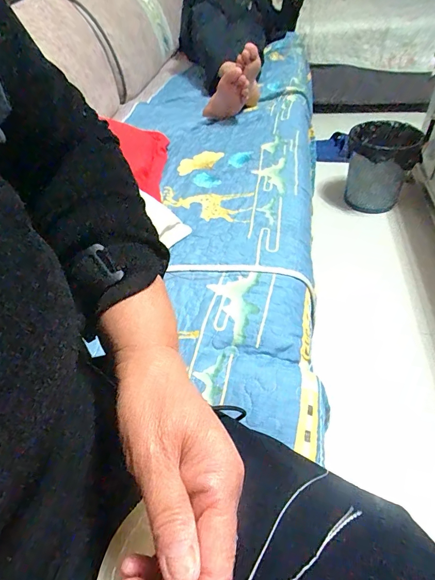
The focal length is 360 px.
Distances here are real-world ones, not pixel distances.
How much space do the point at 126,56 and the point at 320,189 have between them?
0.926m

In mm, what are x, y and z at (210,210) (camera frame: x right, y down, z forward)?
(-14, -160, 724)

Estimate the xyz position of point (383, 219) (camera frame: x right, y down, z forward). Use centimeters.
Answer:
(61.5, -26.3, 132.4)

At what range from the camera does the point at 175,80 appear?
1.266 meters

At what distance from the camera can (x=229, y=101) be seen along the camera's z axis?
38.49 inches

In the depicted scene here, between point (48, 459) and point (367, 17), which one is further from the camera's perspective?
point (367, 17)

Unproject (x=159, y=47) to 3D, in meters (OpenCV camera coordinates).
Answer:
(-0.234, -0.972, 1.456)

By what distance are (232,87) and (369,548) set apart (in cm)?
97.2

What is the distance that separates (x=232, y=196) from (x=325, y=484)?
55.6 cm

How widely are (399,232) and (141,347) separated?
1.250 meters

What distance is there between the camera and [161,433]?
179 mm

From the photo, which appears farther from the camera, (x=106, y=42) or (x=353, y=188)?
(x=353, y=188)

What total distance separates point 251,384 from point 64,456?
275mm

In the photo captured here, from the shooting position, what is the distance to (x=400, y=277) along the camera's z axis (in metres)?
1.201

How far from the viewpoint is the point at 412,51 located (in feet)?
5.280

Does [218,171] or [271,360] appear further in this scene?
[218,171]

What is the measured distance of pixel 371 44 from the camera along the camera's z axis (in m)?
1.662

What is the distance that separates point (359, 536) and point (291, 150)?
2.587 ft

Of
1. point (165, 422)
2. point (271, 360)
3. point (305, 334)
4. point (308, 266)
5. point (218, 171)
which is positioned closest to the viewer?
point (165, 422)

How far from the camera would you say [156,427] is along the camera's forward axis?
18.1 centimetres

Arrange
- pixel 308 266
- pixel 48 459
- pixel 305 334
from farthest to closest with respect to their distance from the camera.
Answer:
pixel 308 266 > pixel 305 334 > pixel 48 459

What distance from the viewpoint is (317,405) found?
453 millimetres

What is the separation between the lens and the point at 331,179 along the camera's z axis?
1.573m
